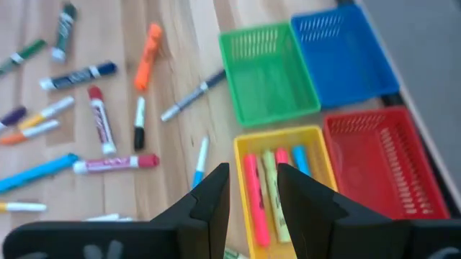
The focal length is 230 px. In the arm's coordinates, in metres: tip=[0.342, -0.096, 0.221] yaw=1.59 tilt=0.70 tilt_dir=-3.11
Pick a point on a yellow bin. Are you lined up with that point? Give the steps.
Yellow bin: pixel (253, 143)
Spot straight below the gripper: (241, 197)
Error right in the image ≈ 0.017 m
Error up in the image ≈ 0.070 m
Image right, in the arm's axes = (cos(yaw), sin(yaw)) = (cos(1.59), sin(1.59)) = (-0.019, 1.000)
Image up, in the arm's axes = (-sin(yaw), cos(yaw)) = (-1.000, -0.019)
Move = error right × image right + error up × image up = 0.017 × (-0.019, 1.000) + 0.070 × (-1.000, -0.019) = (-0.070, 0.016) m
Target = tip + move = (0.342, -0.096) + (-0.070, 0.016) = (0.272, -0.080) m
Length of the move = √((-0.070)² + 0.016²) = 0.072 m
Lined up (within 0.02 m)? 0.072 ≥ 0.02, so no
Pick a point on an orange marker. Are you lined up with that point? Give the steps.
Orange marker: pixel (153, 42)
Spot straight below the gripper: (241, 197)
Error right in the image ≈ -0.147 m
Error up in the image ≈ 0.259 m
Image right, in the arm's axes = (cos(yaw), sin(yaw)) = (cos(1.59), sin(1.59)) = (-0.019, 1.000)
Image up, in the arm's axes = (-sin(yaw), cos(yaw)) = (-1.000, -0.019)
Move = error right × image right + error up × image up = -0.147 × (-0.019, 1.000) + 0.259 × (-1.000, -0.019) = (-0.256, -0.152) m
Target = tip + move = (0.342, -0.096) + (-0.256, -0.152) = (0.086, -0.248) m
Length of the move = √((-0.256)² + (-0.152)²) = 0.298 m
Lined up (within 0.02 m)? 0.298 ≥ 0.02, so no
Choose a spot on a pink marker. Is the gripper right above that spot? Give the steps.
Pink marker: pixel (145, 161)
Spot straight below the gripper: (241, 197)
Error right in the image ≈ -0.137 m
Error up in the image ≈ 0.053 m
Image right, in the arm's axes = (cos(yaw), sin(yaw)) = (cos(1.59), sin(1.59)) = (-0.019, 1.000)
Image up, in the arm's axes = (-sin(yaw), cos(yaw)) = (-1.000, -0.019)
Move = error right × image right + error up × image up = -0.137 × (-0.019, 1.000) + 0.053 × (-1.000, -0.019) = (-0.050, -0.138) m
Target = tip + move = (0.342, -0.096) + (-0.050, -0.138) = (0.292, -0.234) m
Length of the move = √((-0.050)² + (-0.138)²) = 0.147 m
Lined up (within 0.02 m)? 0.147 ≥ 0.02, so no
